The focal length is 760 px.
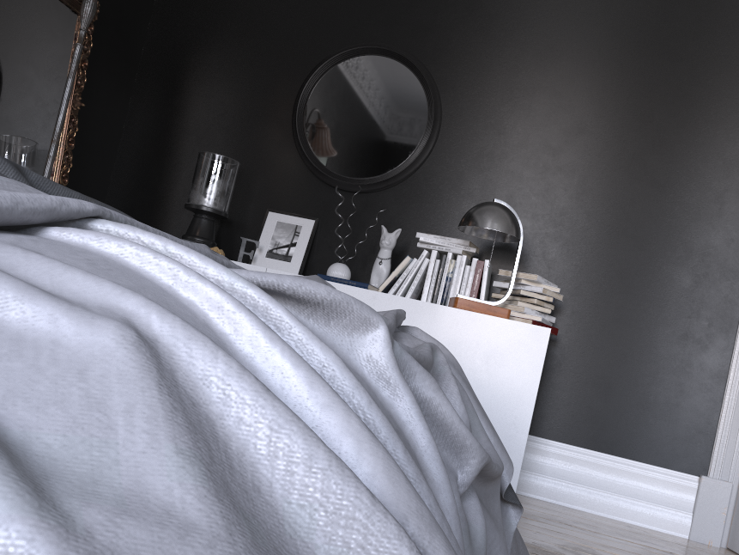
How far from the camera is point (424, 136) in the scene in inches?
177

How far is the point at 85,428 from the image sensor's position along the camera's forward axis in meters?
0.54

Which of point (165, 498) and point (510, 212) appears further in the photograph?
point (510, 212)

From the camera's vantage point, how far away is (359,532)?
64 cm

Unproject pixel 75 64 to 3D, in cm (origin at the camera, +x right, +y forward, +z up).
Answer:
(-131, 344, 94)

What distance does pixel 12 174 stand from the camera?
1.12 meters

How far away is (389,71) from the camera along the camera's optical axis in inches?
182

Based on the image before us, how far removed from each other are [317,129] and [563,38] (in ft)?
5.03

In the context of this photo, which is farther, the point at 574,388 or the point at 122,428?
the point at 574,388

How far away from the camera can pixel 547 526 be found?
3385 mm

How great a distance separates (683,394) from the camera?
4.04 meters

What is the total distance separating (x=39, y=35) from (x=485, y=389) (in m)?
2.94

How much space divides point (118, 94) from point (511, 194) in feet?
8.39

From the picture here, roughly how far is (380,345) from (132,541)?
2.76 feet

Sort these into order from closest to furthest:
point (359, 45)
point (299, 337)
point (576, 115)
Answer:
point (299, 337) → point (576, 115) → point (359, 45)

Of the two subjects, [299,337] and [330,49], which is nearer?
[299,337]

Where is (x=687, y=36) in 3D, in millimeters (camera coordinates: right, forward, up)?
(1771, 4287, 1341)

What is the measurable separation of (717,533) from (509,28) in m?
3.02

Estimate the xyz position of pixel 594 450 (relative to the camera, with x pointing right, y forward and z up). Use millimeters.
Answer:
(1224, 4102, -941)

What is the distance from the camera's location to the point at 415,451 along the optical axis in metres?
1.24

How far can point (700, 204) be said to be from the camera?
4.15 m

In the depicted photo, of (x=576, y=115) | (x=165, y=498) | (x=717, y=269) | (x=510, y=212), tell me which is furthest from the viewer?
(x=576, y=115)

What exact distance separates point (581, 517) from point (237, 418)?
3568 mm
